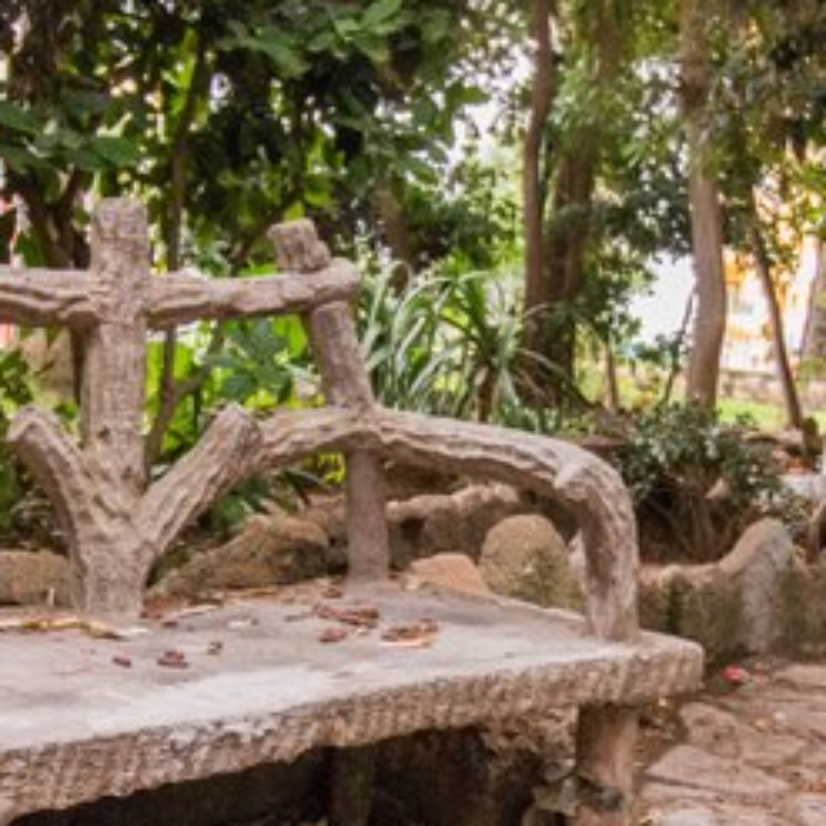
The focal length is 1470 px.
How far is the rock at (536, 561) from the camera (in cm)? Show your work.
Endpoints: (479, 568), (579, 569)
Real size ≈ 23.8 cm
Size in the image = √((579 - 479)² + (569 - 568)²) = 100 px
Distance = focal length · real size / size in the image = 1470 · 23.8 / 100 = 349.9 cm
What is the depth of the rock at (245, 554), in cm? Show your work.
Endpoints: (155, 584), (329, 559)
Real size ≈ 36.9 cm
Size in the image = √((329 - 155)² + (584 - 559)²) = 176 px
Distance = focal length · real size / size in the image = 1470 · 36.9 / 176 = 308.2 cm
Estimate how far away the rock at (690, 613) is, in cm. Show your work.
Endpoints: (639, 613), (740, 613)
Real size ≈ 31.0 cm
Size in the image = 740 - 639 = 101 px
Distance = focal length · real size / size in the image = 1470 · 31.0 / 101 = 451.2 cm
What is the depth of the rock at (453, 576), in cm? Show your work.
Endpoints: (405, 574), (489, 587)
Real size ≈ 18.7 cm
Size in the image = √((489 - 405)² + (587 - 574)²) = 85 px
Distance = focal length · real size / size in the image = 1470 · 18.7 / 85 = 323.4 cm
